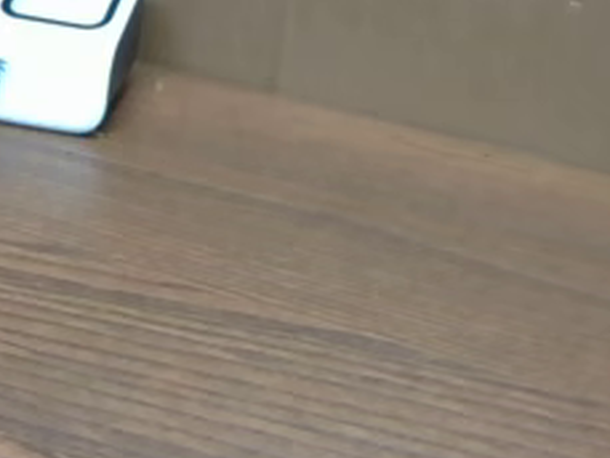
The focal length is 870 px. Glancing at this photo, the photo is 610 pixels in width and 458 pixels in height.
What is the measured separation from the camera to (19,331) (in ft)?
1.259

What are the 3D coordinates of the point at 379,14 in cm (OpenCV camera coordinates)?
(5.3, -15.3, 60.4)

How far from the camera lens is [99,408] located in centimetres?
35.4

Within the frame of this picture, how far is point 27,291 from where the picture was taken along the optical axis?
1.336 feet

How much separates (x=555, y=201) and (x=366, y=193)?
5.10 inches

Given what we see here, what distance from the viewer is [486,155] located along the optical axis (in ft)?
2.001

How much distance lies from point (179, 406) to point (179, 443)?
2.0cm

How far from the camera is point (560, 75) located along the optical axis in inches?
23.28

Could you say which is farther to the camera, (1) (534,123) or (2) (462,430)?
(1) (534,123)

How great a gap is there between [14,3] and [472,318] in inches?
13.38

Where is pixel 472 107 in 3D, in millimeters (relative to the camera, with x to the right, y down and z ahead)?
(120, -88, 619)

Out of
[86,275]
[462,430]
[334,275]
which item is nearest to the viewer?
[462,430]

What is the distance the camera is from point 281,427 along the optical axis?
361mm

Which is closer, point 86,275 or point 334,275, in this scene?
point 86,275

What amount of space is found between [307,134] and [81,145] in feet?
0.507

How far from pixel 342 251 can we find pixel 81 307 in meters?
0.146

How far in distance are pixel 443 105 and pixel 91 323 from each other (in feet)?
1.076

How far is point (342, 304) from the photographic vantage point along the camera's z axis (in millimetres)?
437

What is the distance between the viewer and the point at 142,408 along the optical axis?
35.7 cm

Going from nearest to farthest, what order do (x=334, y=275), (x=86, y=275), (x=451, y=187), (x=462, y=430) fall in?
(x=462, y=430) < (x=86, y=275) < (x=334, y=275) < (x=451, y=187)

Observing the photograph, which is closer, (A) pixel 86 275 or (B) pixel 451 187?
(A) pixel 86 275

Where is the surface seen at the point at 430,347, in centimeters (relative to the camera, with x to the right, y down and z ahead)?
(5.9, 5.5, 41.9)

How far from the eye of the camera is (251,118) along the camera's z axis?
1.982ft
